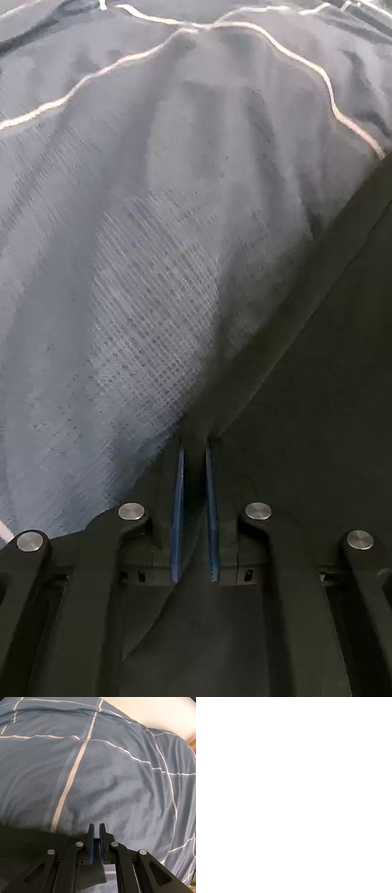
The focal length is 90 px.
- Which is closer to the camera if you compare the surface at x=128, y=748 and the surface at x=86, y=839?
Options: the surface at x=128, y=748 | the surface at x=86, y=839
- the surface at x=86, y=839
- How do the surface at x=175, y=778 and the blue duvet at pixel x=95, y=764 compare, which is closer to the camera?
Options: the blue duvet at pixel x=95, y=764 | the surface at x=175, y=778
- the blue duvet at pixel x=95, y=764
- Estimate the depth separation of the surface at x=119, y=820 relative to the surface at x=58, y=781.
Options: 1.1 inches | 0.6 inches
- 1.1 inches
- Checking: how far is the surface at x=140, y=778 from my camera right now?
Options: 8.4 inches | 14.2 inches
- 8.4 inches
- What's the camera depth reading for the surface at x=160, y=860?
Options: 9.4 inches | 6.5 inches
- 6.5 inches
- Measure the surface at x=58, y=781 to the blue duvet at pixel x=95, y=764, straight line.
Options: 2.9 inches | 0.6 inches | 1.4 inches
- 2.9 inches
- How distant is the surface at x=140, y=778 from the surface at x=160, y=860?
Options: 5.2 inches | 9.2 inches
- 9.2 inches
